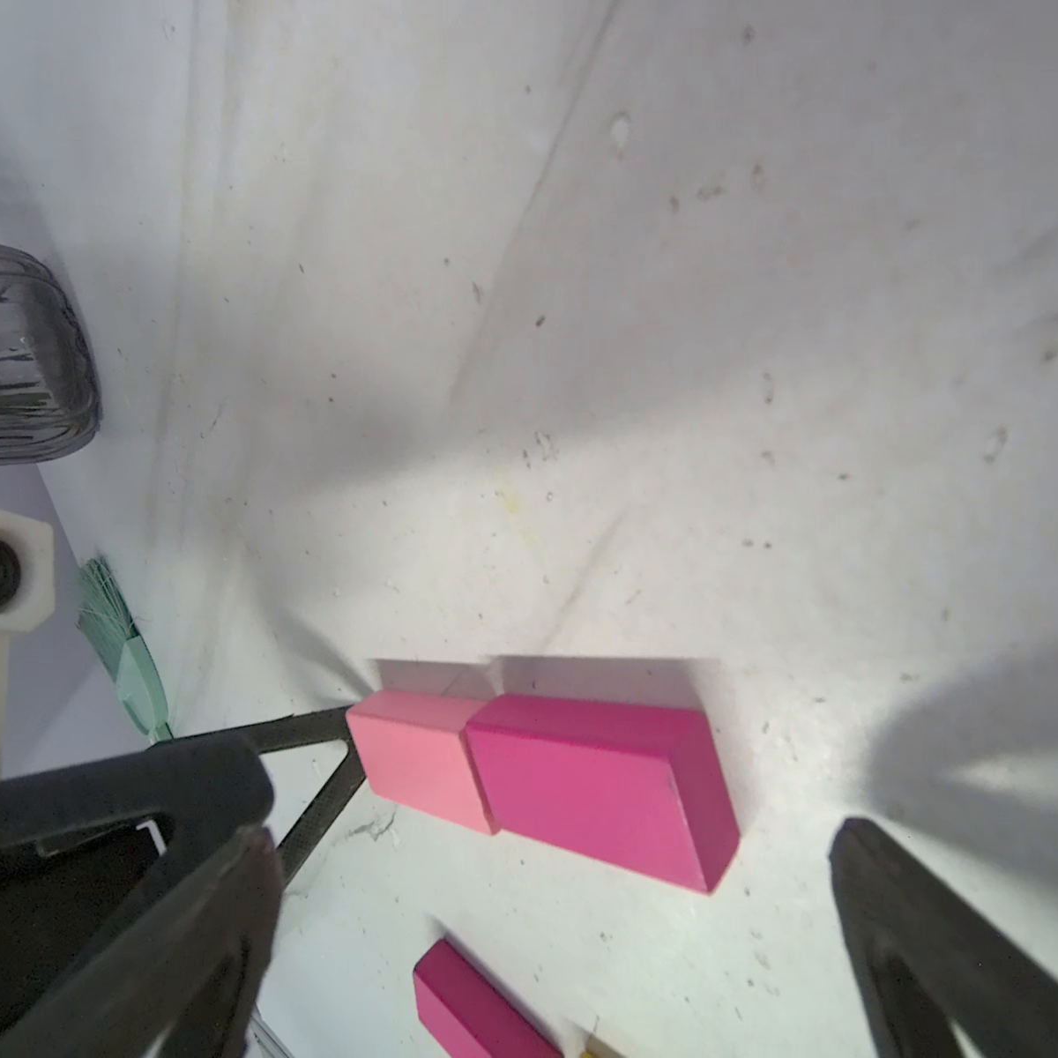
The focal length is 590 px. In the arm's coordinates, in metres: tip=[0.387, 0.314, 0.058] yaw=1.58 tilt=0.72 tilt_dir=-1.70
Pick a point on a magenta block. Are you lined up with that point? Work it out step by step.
Magenta block: at (599, 777)
Going straight down, the gripper lands at: (637, 768)
Offset right in the image ≈ -0.009 m
Offset up in the image ≈ -0.007 m
Image right, in the arm's axes = (cos(yaw), sin(yaw)) = (cos(1.58), sin(1.58)) = (-0.009, 1.000)
Image up, in the arm's axes = (-sin(yaw), cos(yaw)) = (-1.000, -0.009)
Move = offset right × image right + offset up × image up = -0.009 × (-0.009, 1.000) + (-0.007) × (-1.000, -0.009) = (0.007, -0.009) m
Goal = tip + move = (0.387, 0.314) + (0.007, -0.009) = (0.394, 0.305) m
Distance to move = √(0.007² + (-0.009)²) = 0.011 m
Lined up (within 0.02 m)? 0.011 < 0.02, so yes
